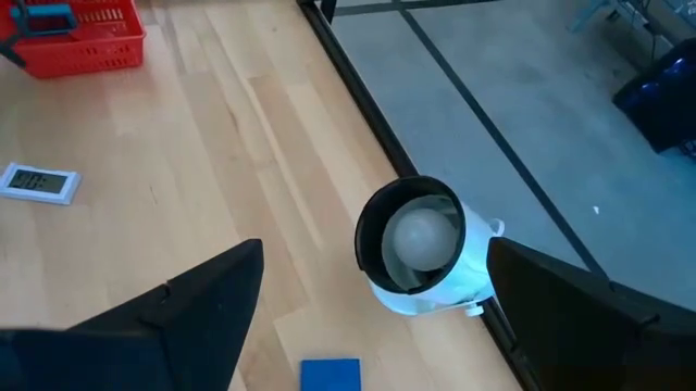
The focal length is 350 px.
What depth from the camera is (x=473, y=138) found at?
1851 mm

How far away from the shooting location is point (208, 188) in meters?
0.44

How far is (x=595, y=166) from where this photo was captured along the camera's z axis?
2018 mm

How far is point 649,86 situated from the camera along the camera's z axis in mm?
2186

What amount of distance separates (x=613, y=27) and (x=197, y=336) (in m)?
3.78

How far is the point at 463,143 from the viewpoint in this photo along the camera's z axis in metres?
1.81

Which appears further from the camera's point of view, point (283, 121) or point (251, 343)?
point (283, 121)

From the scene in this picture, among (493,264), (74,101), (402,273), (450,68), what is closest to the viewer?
(493,264)

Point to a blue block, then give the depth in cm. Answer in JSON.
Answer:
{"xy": [330, 373], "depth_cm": 36.6}

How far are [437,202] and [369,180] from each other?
7.34 inches

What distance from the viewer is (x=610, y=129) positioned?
221.2 centimetres

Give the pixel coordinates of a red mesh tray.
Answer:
(82, 32)

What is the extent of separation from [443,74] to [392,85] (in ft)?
1.20

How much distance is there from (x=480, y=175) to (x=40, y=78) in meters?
1.68

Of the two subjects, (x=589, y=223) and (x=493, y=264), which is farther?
(x=589, y=223)

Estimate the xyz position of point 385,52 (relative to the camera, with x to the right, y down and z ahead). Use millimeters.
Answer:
(217, -784, 1966)

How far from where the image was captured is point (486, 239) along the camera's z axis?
0.33 metres

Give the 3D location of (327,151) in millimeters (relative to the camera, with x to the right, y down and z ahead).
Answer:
(-27, -60, 512)

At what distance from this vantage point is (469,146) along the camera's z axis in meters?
1.82
